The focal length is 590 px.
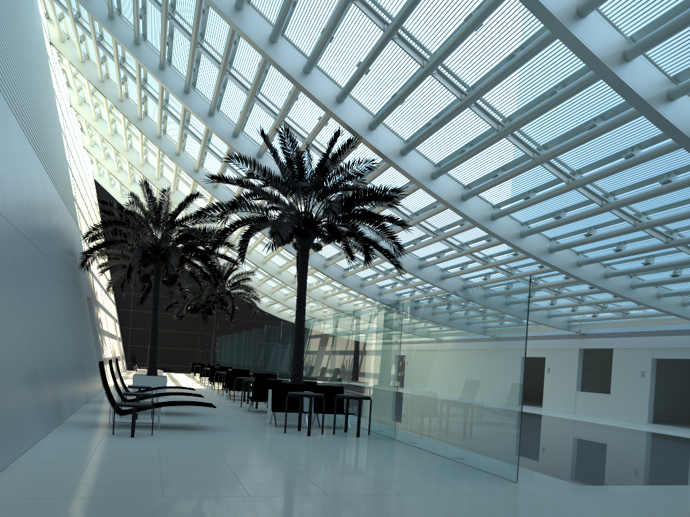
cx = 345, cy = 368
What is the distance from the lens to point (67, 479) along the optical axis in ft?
19.9

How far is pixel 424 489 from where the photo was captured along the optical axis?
6.70m

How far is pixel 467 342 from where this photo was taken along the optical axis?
8.82 metres

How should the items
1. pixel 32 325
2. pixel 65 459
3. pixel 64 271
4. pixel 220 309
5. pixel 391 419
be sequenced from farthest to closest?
pixel 220 309 → pixel 64 271 → pixel 391 419 → pixel 32 325 → pixel 65 459

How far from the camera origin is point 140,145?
26.6m

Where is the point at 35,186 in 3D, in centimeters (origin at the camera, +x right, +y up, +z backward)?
(-646, 379, -1226)

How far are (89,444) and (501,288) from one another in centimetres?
618

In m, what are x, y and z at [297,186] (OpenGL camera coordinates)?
(-1.06, 4.02, -13.05)

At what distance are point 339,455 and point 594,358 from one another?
20401 mm

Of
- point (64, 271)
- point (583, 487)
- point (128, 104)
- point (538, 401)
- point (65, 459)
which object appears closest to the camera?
point (65, 459)

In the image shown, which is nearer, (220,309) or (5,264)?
(5,264)

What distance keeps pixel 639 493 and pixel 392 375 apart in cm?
493

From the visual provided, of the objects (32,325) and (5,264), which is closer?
(5,264)

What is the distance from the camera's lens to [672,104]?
350 inches

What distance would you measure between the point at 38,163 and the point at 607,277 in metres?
14.6

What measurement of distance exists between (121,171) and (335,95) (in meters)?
25.4

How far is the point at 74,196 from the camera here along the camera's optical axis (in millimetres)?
21674

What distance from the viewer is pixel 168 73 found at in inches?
716

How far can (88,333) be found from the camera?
59.7ft

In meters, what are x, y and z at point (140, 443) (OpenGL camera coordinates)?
(-3.03, -1.13, -8.71)

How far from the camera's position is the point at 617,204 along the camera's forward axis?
12.1m

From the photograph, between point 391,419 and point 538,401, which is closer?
point 391,419

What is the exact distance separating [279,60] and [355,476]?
10272 mm
